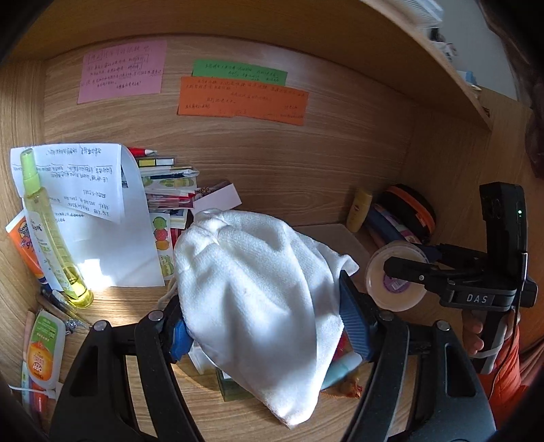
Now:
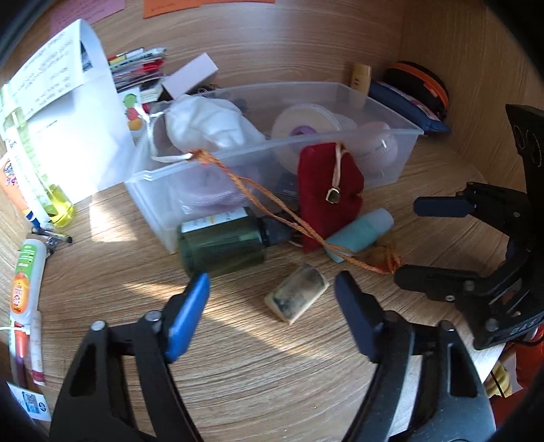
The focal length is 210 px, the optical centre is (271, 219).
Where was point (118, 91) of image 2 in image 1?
[150, 212]
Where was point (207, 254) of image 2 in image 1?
[239, 391]
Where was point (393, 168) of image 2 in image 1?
hidden
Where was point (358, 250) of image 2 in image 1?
[333, 382]
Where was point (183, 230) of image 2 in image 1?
[223, 375]
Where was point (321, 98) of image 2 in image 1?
[324, 238]
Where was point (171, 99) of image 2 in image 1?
[194, 221]
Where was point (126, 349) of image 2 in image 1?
on the gripper
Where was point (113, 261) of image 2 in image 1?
hidden
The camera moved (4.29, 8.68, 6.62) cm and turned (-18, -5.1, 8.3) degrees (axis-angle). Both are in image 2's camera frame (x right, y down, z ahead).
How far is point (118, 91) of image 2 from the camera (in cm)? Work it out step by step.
Match in image 1: (150, 212)
Lens distortion: too large to triangulate
Estimated depth ≈ 15.4 cm
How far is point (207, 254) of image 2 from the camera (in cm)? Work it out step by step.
Match in image 1: (239, 391)
Lens distortion: too large to triangulate
Estimated depth ≈ 12.0 cm
